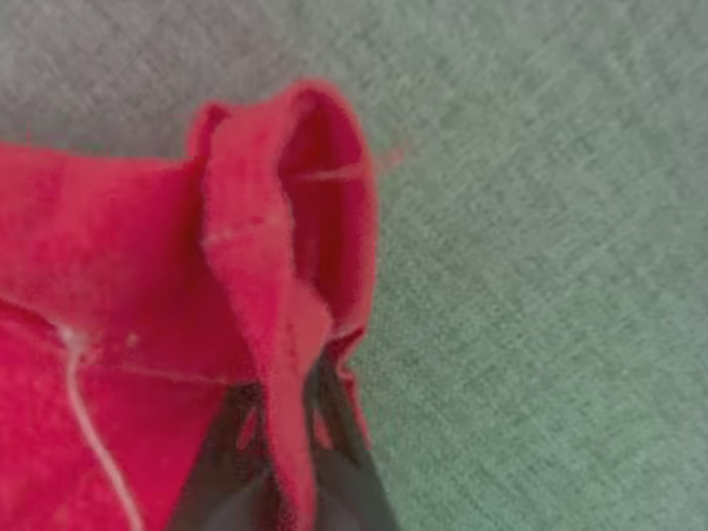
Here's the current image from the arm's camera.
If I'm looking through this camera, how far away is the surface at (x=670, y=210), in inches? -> 3.7 in
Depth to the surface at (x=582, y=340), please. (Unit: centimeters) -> 9.8 cm
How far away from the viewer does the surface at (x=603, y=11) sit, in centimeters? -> 8.7 cm
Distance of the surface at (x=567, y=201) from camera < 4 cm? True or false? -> false
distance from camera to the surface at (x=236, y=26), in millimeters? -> 85 mm
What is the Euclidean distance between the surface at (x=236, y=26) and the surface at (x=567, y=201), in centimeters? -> 5.0 cm
